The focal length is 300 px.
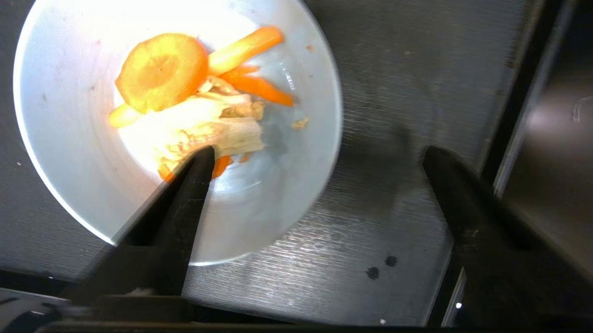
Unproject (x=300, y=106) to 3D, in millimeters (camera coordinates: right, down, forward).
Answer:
(1, -29, 139)

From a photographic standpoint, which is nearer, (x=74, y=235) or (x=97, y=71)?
(x=97, y=71)

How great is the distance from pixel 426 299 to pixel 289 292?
81 mm

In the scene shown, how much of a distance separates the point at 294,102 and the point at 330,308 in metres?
0.122

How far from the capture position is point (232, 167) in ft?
0.493

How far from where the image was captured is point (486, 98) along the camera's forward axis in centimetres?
15.0

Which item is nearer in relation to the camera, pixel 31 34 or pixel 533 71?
pixel 31 34

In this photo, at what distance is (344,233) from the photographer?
16.6cm

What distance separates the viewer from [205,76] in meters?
0.134

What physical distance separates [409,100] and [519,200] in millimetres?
85

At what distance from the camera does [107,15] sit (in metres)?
0.127

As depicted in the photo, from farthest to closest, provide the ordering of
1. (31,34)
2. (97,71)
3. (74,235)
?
(74,235) > (97,71) > (31,34)

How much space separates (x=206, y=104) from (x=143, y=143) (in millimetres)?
35

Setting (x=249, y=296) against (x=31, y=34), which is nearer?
(x=31, y=34)

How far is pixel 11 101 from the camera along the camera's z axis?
0.494 ft

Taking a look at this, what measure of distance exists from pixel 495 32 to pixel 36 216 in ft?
0.855

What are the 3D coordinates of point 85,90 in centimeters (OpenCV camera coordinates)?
(-9.5, -3.4, 13.2)

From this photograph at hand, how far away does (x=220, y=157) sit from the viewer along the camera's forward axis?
0.141 metres

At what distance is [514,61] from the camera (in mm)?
146

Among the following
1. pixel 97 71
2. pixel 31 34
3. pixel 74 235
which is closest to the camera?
pixel 31 34

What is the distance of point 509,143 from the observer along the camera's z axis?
0.155 m

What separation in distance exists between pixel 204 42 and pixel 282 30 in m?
0.038

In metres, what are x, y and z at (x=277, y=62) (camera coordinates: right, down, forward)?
(-0.010, -0.048, 0.135)
